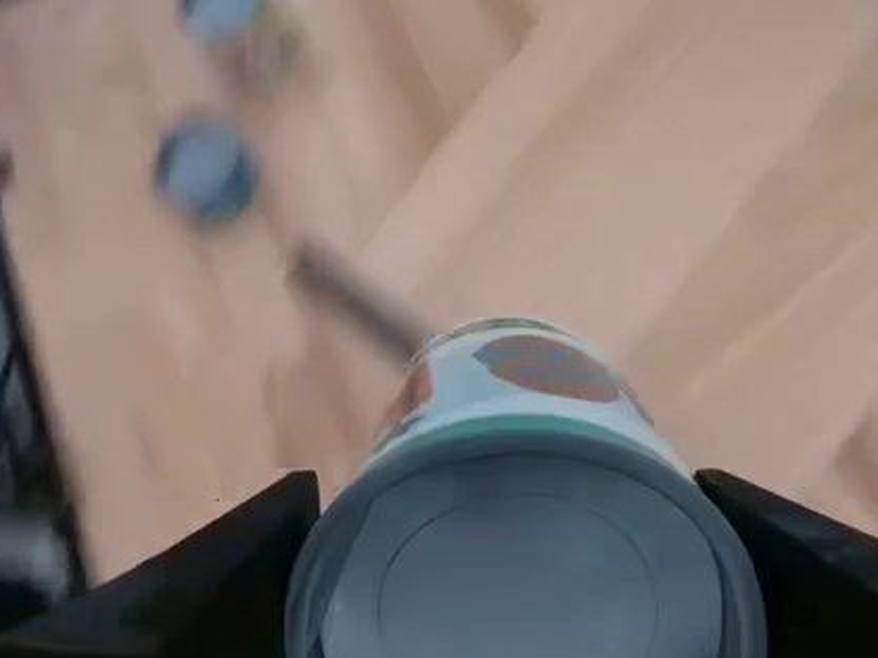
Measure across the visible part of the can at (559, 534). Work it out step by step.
True size ≈ 5.5 cm
Edge pixels: (310, 534), (734, 534)
Size in pixels = 734 − 310 = 424 px
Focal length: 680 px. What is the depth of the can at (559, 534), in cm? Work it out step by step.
Distance from the camera = focal length × true size ÷ size in pixels = 680 × 5.5 ÷ 424 = 8.8 cm
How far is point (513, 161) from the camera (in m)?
0.28
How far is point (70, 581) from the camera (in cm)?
45.0
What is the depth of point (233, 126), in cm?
49.1
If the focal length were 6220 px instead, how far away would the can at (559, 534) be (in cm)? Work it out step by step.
Distance from the camera = focal length × true size ÷ size in pixels = 6220 × 5.5 ÷ 424 = 80.7 cm
